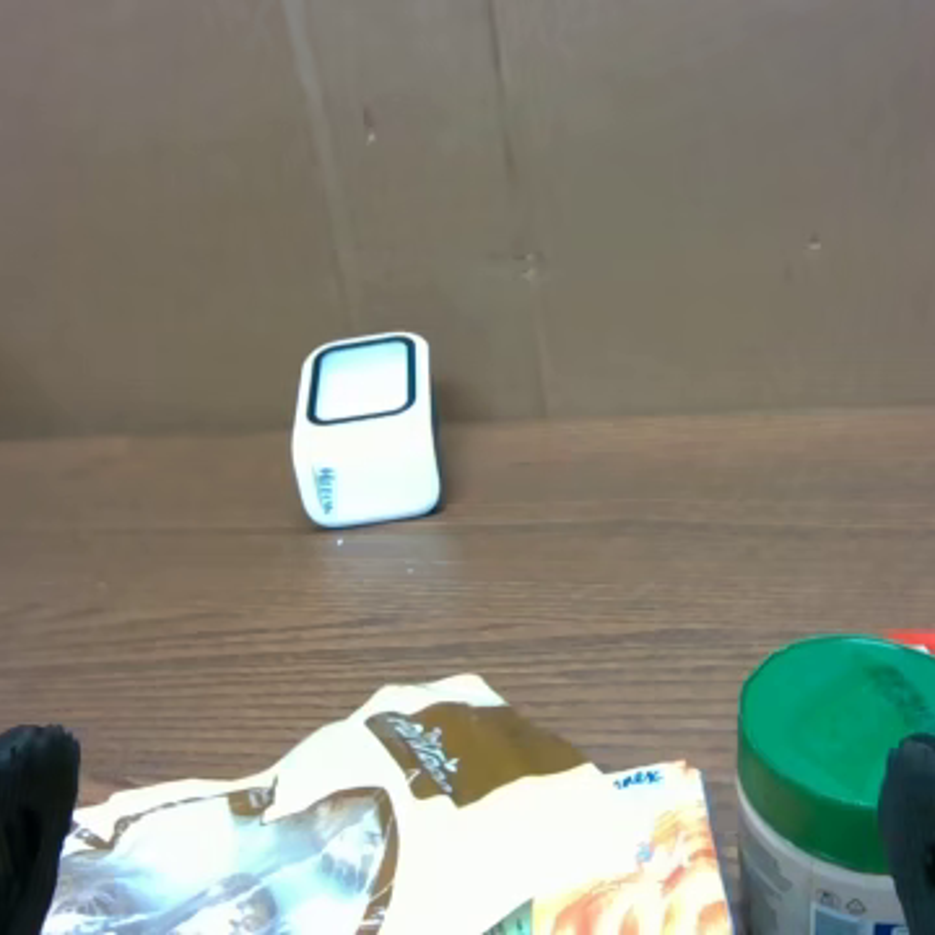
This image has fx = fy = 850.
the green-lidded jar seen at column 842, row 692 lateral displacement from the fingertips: 97 mm to the right
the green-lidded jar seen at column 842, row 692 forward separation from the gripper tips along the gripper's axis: 110 mm
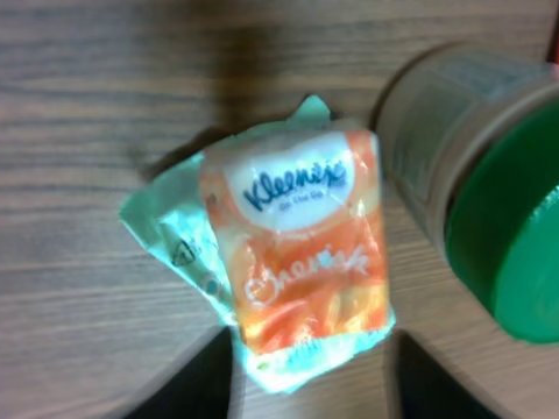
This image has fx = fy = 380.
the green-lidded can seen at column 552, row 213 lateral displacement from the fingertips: 48 mm to the right
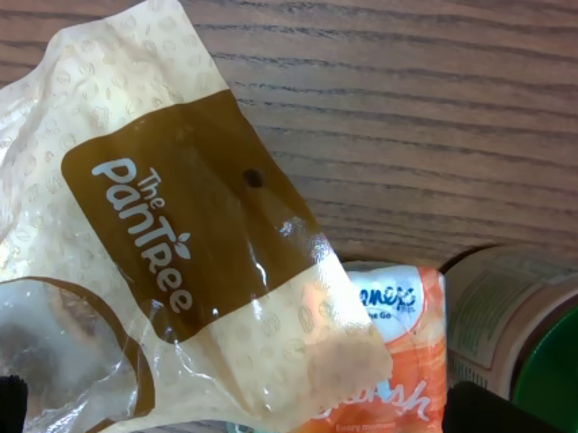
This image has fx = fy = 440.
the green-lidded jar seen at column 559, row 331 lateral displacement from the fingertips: 86 mm to the right
